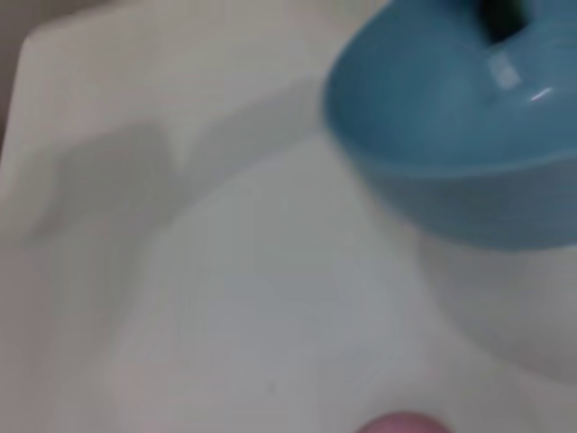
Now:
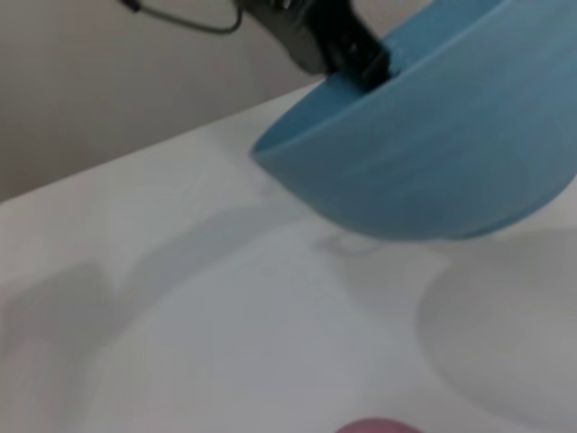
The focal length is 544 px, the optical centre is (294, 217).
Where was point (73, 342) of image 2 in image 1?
[128, 202]
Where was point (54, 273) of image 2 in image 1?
[103, 124]
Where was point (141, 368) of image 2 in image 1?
[202, 240]
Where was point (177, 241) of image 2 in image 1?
[234, 104]
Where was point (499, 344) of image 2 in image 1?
out of view
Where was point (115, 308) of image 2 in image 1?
[171, 172]
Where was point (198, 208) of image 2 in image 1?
[257, 68]
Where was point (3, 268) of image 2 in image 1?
[47, 110]
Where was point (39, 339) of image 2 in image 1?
[92, 194]
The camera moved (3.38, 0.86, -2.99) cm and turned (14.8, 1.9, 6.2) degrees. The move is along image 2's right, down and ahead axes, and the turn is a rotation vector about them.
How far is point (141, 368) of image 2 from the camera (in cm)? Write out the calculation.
Same point in image 1: (202, 240)
Lens distortion: small
Corrected for the turn = (202, 240) rotated by (-14.8, -1.9, -6.2) degrees = (189, 398)
Shift in x = 189 - 141 = 48 px
Pixels from centre = 189 - 294 = -105 px
Depth = (focal length · move right - pixels from centre · move ahead) / shift = (544 · 3.38 - (-105) · (-2.99)) / 48 = (1838.72 - 313.95) / 48 = 1524.77 / 48 = 31.8 cm
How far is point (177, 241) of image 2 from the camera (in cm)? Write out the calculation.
Same point in image 1: (234, 104)
Lens distortion: small
Corrected for the turn = (234, 104) rotated by (-14.8, -1.9, -6.2) degrees = (213, 254)
Shift in x = 213 - 177 = 36 px
Pixels from centre = 213 - 294 = -81 px
Depth = (focal length · move right - pixels from centre · move ahead) / shift = (544 · 3.38 - (-81) · (-2.99)) / 36 = (1838.72 - 242.19) / 36 = 1596.53 / 36 = 44.3 cm
